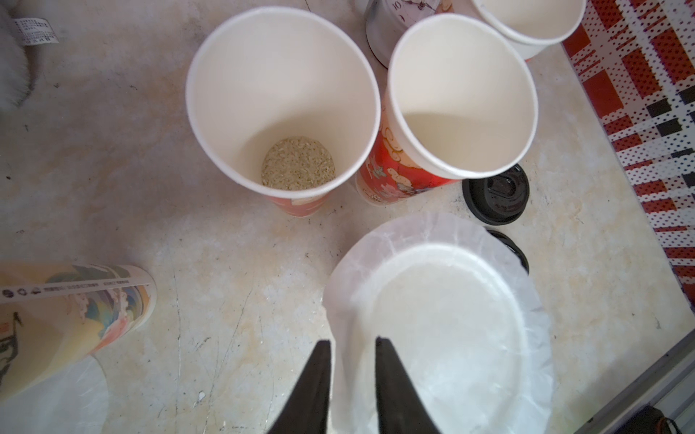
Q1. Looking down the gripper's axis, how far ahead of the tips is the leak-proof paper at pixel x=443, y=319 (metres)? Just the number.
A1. 0.017

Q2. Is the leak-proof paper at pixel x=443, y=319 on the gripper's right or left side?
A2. right

